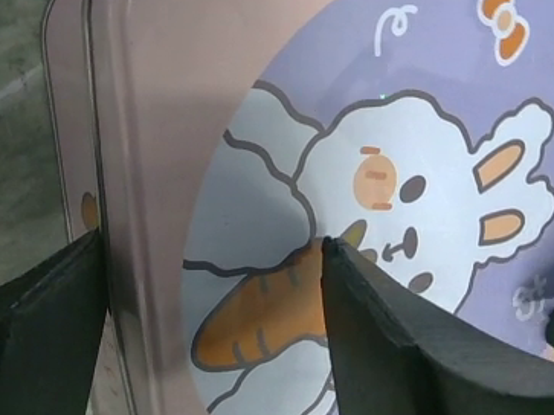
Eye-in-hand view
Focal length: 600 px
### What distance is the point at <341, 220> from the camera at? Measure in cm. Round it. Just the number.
15

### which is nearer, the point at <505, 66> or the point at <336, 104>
point at <336, 104>

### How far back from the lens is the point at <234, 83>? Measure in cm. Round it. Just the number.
13

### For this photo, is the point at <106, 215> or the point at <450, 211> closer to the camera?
point at <106, 215>

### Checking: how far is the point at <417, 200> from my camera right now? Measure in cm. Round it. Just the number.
17

